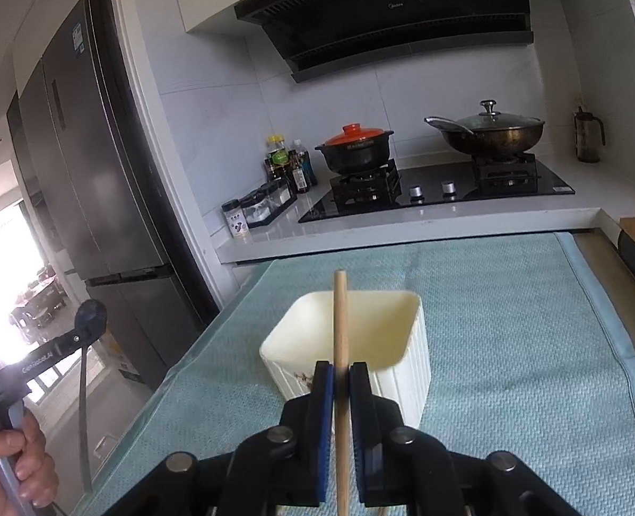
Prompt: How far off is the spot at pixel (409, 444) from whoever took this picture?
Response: 0.066m

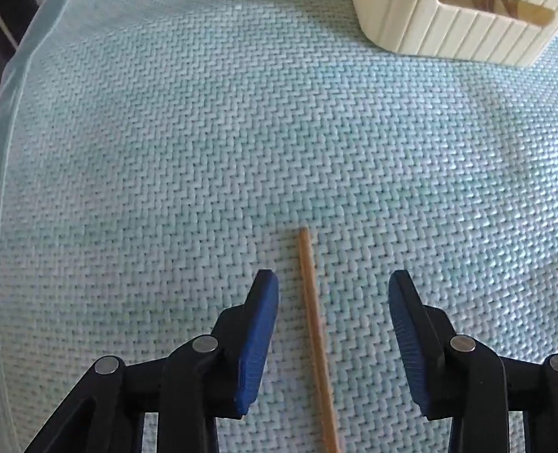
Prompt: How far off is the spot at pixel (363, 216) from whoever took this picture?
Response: 0.168m

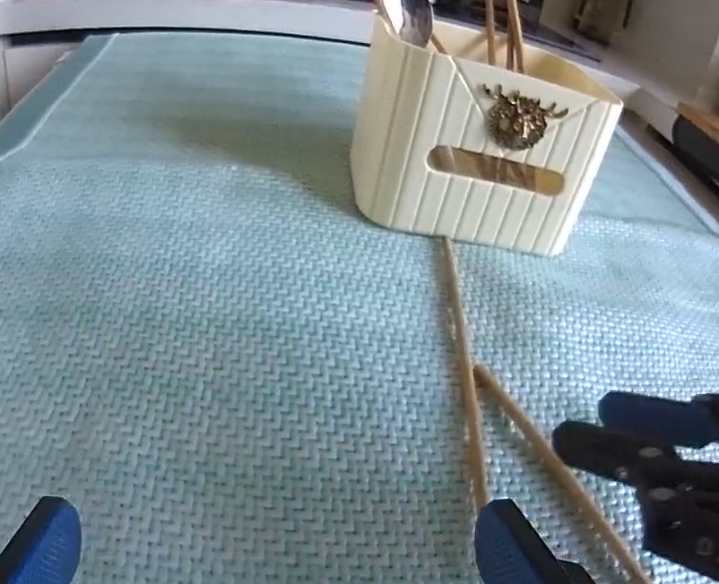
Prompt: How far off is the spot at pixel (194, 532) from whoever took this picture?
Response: 0.182m

